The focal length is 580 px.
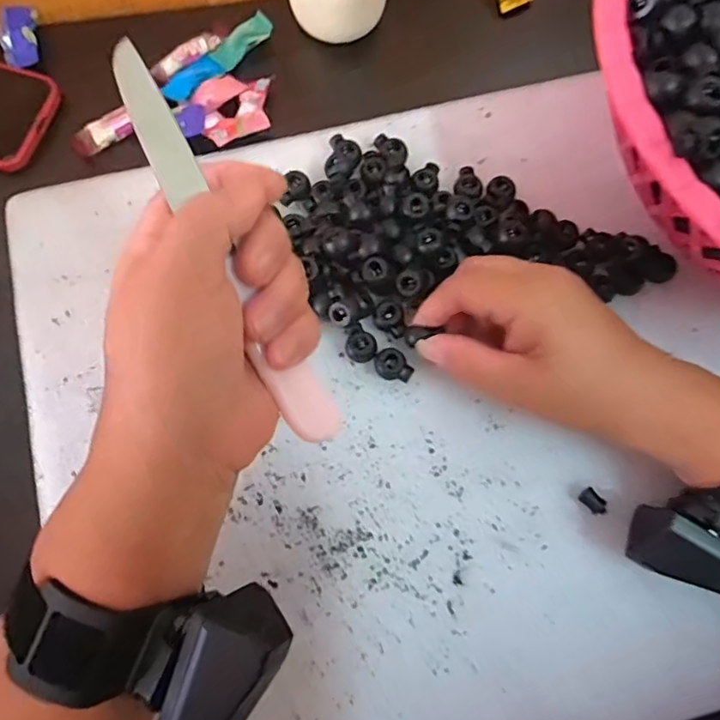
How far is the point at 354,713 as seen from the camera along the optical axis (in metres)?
0.284

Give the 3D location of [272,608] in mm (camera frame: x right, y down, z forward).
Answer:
(-33, 93, 217)

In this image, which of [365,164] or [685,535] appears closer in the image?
[685,535]

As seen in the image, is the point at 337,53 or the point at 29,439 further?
the point at 337,53

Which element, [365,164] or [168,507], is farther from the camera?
[365,164]

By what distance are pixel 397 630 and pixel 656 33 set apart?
0.315 meters

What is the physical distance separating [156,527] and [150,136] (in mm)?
143

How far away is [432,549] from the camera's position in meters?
0.305

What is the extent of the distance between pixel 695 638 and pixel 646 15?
0.307m

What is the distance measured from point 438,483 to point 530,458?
54 millimetres

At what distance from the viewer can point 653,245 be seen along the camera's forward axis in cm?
34.2

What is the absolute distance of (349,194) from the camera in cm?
34.7

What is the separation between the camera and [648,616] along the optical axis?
0.297 m

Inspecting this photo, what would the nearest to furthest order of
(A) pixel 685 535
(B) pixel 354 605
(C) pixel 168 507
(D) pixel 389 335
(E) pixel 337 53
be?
(C) pixel 168 507 → (A) pixel 685 535 → (B) pixel 354 605 → (D) pixel 389 335 → (E) pixel 337 53

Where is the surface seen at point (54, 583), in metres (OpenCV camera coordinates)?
(-0.106, 0.077, 0.202)

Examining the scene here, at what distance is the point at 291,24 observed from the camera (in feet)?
1.325

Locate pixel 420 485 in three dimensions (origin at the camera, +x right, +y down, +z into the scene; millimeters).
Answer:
(33, 68, 314)

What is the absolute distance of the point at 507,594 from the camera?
299mm

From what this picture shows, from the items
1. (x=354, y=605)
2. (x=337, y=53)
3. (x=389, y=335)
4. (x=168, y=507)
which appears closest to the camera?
(x=168, y=507)

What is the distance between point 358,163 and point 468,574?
246 millimetres

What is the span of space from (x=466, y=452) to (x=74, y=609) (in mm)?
200

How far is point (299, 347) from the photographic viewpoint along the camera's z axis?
9.18 inches

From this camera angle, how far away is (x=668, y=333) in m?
0.345
